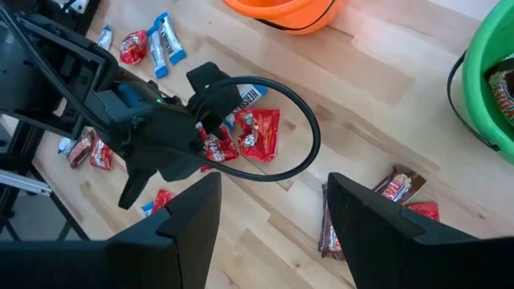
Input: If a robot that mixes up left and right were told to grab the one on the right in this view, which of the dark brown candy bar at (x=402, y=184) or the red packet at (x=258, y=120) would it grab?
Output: The red packet.
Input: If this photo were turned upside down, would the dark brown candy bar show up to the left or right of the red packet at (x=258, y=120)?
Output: Left.
